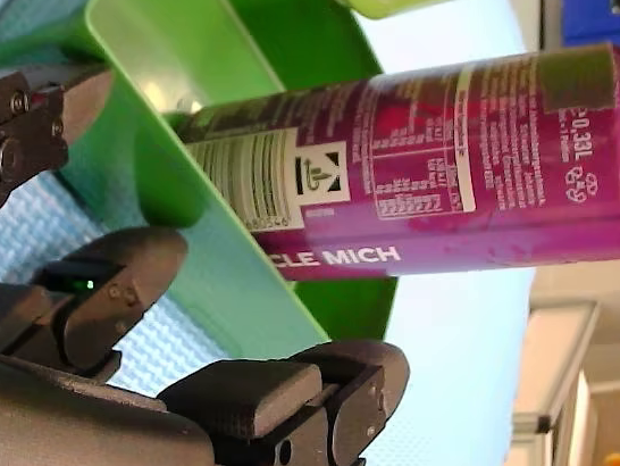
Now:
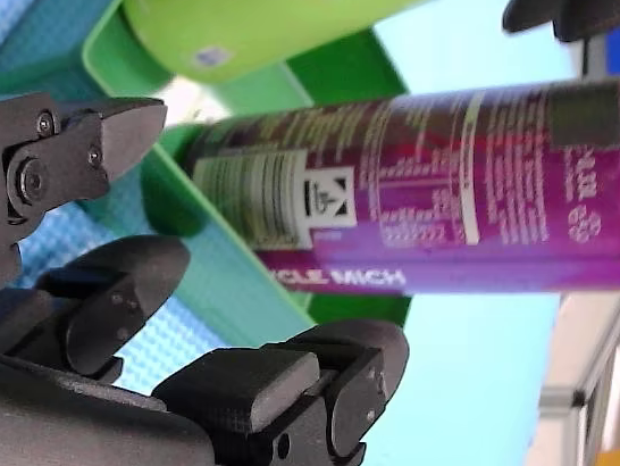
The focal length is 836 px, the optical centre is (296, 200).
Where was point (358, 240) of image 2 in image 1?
[351, 216]
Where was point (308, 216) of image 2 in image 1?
[300, 194]
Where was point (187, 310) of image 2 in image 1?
[173, 304]
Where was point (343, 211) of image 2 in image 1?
[336, 187]
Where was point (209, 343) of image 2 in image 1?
[195, 338]
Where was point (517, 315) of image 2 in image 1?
[488, 328]
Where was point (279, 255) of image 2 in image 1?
[270, 237]
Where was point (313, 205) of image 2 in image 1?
[305, 182]
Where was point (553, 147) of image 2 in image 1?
[547, 110]
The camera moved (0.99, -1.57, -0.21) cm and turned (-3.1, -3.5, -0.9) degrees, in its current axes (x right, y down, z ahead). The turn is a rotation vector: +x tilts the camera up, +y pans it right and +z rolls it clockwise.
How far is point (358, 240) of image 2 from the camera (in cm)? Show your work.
Same point in image 1: (351, 216)
Lens distortion: small
Without the rotation = (351, 216) rotated by (3.1, 3.5, 0.9) degrees = (403, 172)
Disparity in y = 172 - 240 = -68 px
Pixels from centre = 172 - 200 = -28 px
Depth = (focal length · move down - pixels from centre · move ahead) / disparity = (836 · (-1.57) - (-28) · (-0.21)) / (-68) = (-1312.52 - 5.88) / (-68) = -1318.4 / (-68) = 19.4 cm
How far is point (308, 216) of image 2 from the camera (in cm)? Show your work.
Same point in image 1: (300, 194)
Lens distortion: small
Without the rotation = (300, 194) rotated by (3.1, 3.5, 0.9) degrees = (352, 149)
Disparity in y = 149 - 216 = -67 px
Pixels from centre = 149 - 200 = -51 px
Depth = (focal length · move down - pixels from centre · move ahead) / disparity = (836 · (-1.57) - (-51) · (-0.21)) / (-67) = (-1312.52 - 10.71) / (-67) = -1323.23 / (-67) = 19.7 cm
